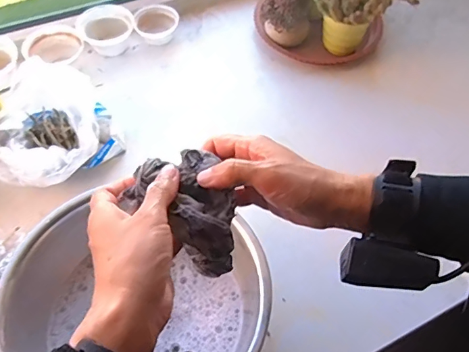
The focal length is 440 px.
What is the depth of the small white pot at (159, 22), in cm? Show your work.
Endpoints: (134, 22), (179, 22)
Physical span ≈ 8.7 cm
Apparent span = 179 - 134 = 45 px
Distance = focal length × physical span / apparent span = 440 × 8.7 / 45 = 85.1 cm
